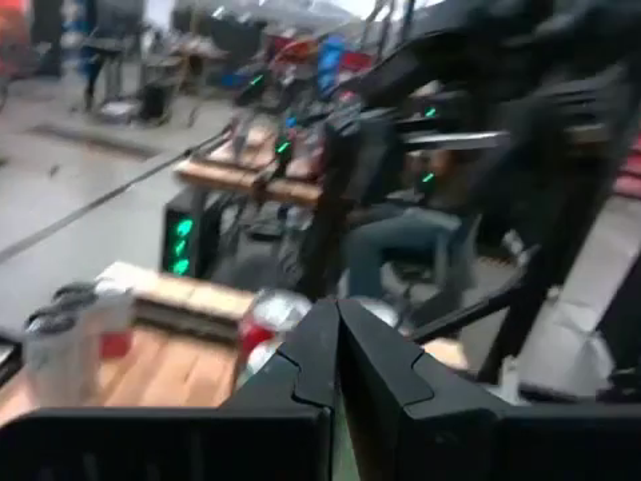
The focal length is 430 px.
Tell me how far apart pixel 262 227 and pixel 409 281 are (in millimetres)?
1107

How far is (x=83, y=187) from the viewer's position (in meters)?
3.495

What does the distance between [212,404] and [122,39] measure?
5.719 m

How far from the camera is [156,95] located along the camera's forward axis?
213.21 inches

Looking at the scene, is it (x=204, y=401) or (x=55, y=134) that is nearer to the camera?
(x=204, y=401)

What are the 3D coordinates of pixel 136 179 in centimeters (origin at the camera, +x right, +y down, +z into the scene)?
(-167.0, -55.1, 384.4)

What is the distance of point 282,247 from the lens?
2.861m

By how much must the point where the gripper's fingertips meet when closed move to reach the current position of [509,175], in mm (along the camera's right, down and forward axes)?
(116, -61, 172)

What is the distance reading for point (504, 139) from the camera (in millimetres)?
281

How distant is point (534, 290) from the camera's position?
2.205 feet

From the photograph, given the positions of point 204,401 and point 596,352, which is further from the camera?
point 596,352

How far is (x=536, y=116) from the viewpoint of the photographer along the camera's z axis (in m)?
0.275

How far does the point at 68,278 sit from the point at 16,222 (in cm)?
83.2

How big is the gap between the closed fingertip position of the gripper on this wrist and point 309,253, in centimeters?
54.7

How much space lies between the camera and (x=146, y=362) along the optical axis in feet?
2.236

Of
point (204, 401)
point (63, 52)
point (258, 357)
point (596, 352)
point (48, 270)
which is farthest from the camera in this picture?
point (63, 52)

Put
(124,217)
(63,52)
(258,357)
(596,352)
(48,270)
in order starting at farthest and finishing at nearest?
(63,52) > (124,217) > (596,352) > (48,270) > (258,357)

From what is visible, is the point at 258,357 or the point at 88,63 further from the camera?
the point at 88,63

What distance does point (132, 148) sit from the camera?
15.469 ft

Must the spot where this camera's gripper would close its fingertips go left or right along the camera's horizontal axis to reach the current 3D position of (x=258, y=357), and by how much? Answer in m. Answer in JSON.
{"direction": "left", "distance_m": 0.049}

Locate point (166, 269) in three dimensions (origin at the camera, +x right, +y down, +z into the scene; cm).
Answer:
(-84.3, 15.7, 231.7)

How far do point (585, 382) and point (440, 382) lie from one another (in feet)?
9.439

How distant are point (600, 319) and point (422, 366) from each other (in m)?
3.541

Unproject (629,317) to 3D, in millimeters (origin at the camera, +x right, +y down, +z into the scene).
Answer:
(1826, 456, 2628)

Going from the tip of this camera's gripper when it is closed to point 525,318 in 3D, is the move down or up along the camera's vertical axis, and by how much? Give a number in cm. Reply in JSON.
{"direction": "down", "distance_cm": 10.3}

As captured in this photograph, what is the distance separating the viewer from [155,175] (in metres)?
4.125

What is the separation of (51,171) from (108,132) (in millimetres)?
1467
